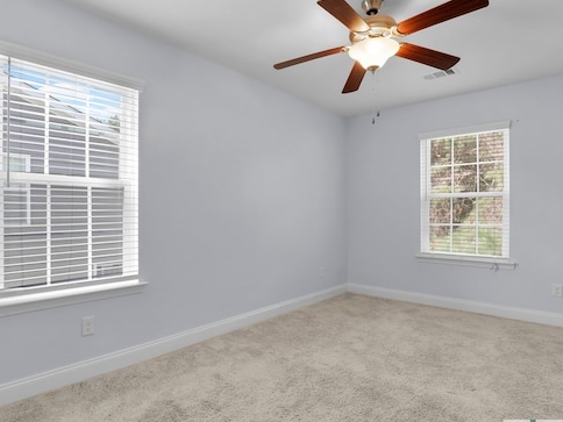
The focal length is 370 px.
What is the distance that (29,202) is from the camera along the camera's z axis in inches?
85.8

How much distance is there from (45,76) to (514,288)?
4779 mm

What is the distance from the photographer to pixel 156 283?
2890mm

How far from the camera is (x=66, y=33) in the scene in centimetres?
239

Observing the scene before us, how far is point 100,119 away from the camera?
2.59 m

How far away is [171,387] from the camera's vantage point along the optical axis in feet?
7.72

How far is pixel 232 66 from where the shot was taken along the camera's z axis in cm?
354

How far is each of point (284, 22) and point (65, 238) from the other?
2.15m

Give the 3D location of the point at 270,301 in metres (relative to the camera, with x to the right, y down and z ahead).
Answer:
(-0.13, 1.01, 4.08)

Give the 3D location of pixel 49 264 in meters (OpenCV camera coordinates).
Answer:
(-1.51, 0.35, 2.27)

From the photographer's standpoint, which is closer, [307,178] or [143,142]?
[143,142]

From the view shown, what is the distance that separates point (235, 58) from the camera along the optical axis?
3351mm

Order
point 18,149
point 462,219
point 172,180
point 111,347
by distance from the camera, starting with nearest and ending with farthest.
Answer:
point 18,149
point 111,347
point 172,180
point 462,219

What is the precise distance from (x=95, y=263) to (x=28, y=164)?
0.79 meters

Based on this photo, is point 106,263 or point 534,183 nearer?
point 106,263

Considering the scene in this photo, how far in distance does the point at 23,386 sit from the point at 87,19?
244cm

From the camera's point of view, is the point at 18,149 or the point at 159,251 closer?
the point at 18,149

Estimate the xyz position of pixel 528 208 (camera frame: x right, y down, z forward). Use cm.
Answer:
(258, -2, 415)

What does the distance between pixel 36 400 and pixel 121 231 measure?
1.20 meters

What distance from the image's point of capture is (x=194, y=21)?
267cm

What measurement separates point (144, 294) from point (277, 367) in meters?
1.16

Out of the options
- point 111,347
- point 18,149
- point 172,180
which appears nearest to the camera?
point 18,149

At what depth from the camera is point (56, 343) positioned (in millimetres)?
2278
